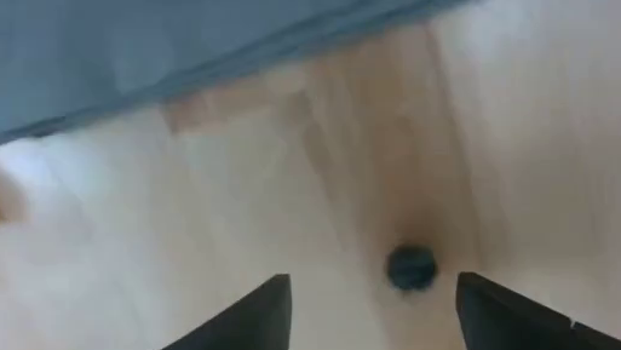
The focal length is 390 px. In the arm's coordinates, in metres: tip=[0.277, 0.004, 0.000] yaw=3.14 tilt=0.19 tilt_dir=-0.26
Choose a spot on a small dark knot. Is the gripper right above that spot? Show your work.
Small dark knot: at (409, 267)
Going straight down, the gripper lands at: (380, 266)
Error right in the image ≈ 0.009 m
Error up in the image ≈ 0.001 m
Image right, in the arm's axes = (cos(yaw), sin(yaw)) = (cos(3.14), sin(3.14)) = (-1.000, 0.002)
Image up, in the arm's axes = (-sin(yaw), cos(yaw)) = (-0.002, -1.000)
Move = error right · image right + error up · image up = 0.009 · (-1.000, 0.002) + 0.001 · (-0.002, -1.000) = (-0.009, -0.001) m
New position = tip + move = (0.277, 0.004) + (-0.009, -0.001) = (0.268, 0.003) m
Distance to move = √((-0.009)² + (-0.001)²) = 0.009 m
Lined up (within 0.02 m)? 0.009 < 0.02, so yes
